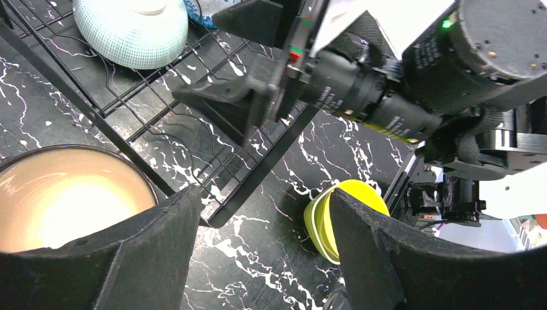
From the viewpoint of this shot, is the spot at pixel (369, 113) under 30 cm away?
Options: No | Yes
Yes
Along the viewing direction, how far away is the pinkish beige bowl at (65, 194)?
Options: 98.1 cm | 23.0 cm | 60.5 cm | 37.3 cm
23.0 cm
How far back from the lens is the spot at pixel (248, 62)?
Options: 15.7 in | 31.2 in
15.7 in
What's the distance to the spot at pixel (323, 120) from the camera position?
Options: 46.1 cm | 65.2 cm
46.1 cm
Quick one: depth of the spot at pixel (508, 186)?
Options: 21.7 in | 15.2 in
15.2 in
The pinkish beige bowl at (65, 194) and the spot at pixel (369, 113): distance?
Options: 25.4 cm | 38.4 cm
25.4 cm
